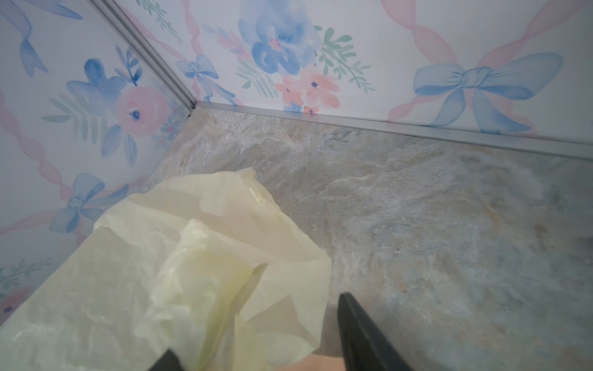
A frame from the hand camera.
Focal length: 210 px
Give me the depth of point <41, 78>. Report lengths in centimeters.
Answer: Around 42.0 centimeters
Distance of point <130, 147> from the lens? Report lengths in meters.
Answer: Around 0.584 meters
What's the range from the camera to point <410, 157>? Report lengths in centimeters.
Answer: Around 34.2 centimeters
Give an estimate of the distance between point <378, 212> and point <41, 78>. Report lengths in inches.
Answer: Around 27.1 inches
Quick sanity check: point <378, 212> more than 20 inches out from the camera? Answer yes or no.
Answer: No
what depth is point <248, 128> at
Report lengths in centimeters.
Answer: Around 51.2 centimeters
